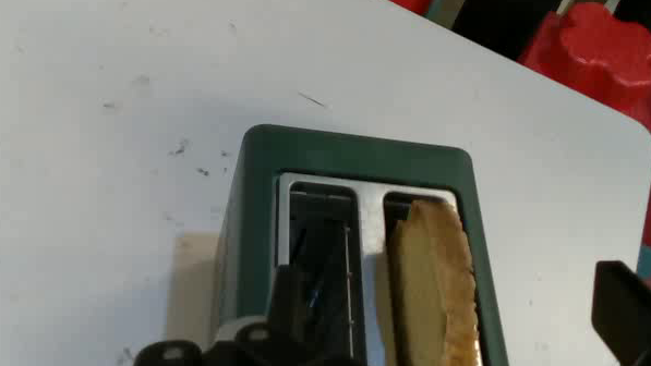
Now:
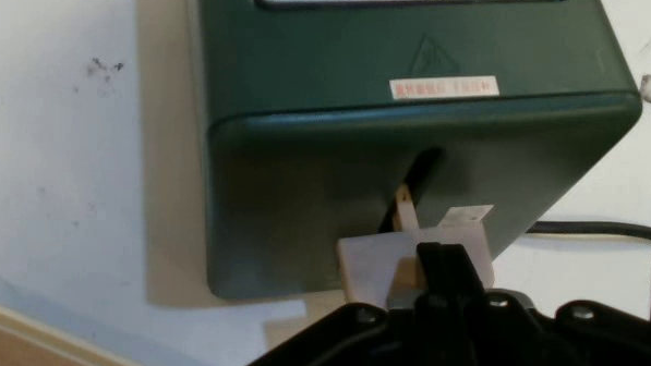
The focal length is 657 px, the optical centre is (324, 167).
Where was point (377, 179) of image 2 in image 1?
out of view
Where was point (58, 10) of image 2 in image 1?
[104, 296]
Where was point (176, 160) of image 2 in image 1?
out of view
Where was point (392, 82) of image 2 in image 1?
out of view
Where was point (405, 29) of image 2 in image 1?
out of view
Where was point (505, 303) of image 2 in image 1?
out of view
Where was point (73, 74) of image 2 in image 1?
[106, 362]
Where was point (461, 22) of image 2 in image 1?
out of view
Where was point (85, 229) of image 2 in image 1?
out of view
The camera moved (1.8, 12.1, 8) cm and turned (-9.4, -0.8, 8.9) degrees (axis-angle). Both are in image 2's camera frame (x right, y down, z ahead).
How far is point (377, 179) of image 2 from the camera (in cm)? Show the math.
Match in image 1: out of view, so can't triangulate
Depth ~ 19.8 cm
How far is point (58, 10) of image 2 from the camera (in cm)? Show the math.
Match in image 1: (104, 296)
Lens distortion: small
Without the rotation = (104, 296) rotated by (9.4, 0.8, -8.9) degrees = (133, 217)
Shift in y = 217 - 10 = 207 px
Pixels from centre = 217 - 167 = 50 px
Depth = (focal length * move down - pixels from centre * move ahead) / shift = (657 * 12.1 - 50 * 8) / 207 = (7949.7 - 400) / 207 = 7549.7 / 207 = 36.5 cm
